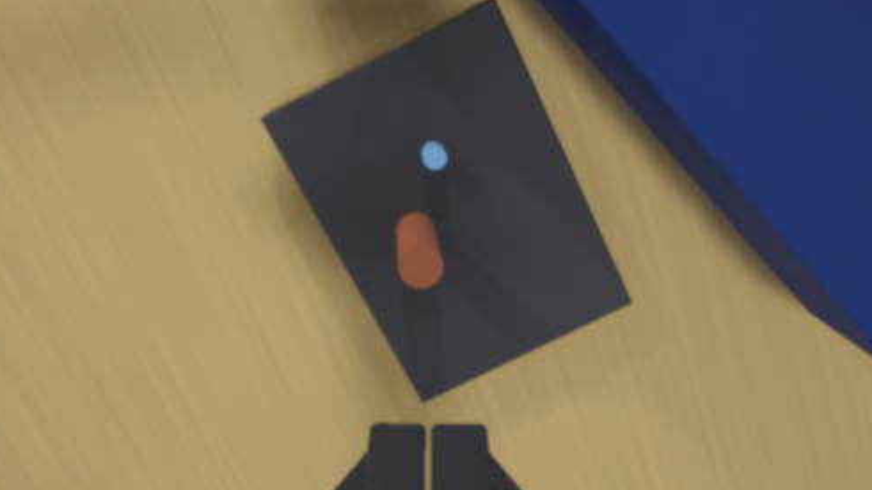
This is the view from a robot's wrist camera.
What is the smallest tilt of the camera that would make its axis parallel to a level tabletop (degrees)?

73°.

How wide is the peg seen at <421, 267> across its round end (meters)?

0.008 metres.

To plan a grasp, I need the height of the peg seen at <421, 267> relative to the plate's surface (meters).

0.024 metres.

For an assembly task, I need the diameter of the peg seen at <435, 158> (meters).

0.005 metres.

